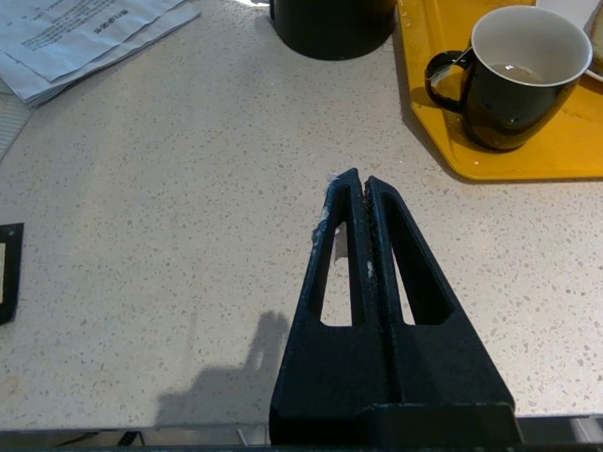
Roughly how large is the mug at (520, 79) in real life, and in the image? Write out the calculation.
Real size ~ 9.3 cm
Edges: (472, 30), (555, 114)
Apparent size = sqrt((555 - 472)**2 + (114 - 30)**2) = 118 px
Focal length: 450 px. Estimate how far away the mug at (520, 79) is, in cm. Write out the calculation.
Distance = focal length * real size / apparent size = 450 * 9.3 / 118 = 35.5 cm
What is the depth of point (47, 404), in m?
0.314
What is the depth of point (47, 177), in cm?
40.7
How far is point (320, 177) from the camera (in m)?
0.399
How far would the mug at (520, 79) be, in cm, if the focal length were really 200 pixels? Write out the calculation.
Distance = focal length * real size / apparent size = 200 * 9.3 / 118 = 15.8 cm
